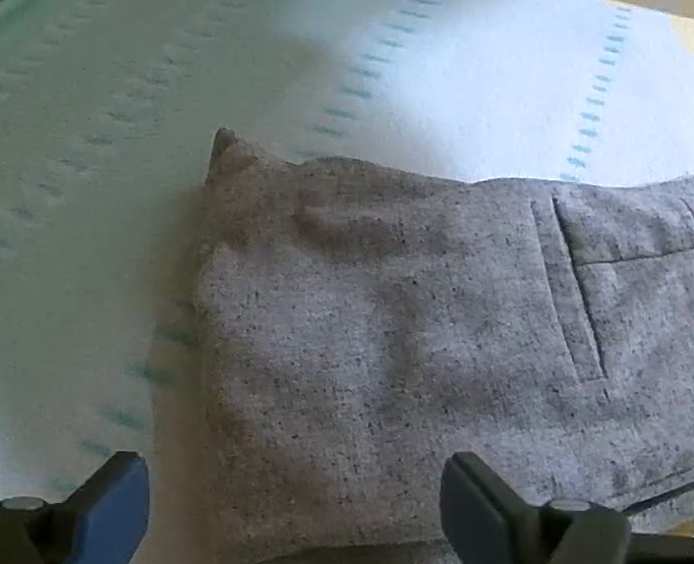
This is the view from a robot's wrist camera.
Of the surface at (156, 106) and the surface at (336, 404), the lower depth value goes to the surface at (336, 404).
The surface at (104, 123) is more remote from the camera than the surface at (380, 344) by 17.1 cm.
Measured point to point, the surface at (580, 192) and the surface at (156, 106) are 29.2 cm apart.
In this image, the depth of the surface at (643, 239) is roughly 34.0 cm.
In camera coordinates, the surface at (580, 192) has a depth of 36.5 cm.
